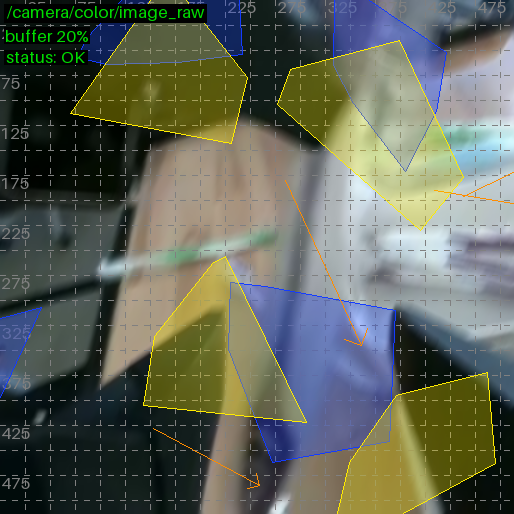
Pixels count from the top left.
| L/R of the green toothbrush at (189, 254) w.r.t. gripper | left |
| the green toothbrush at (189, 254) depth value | 18 inches |
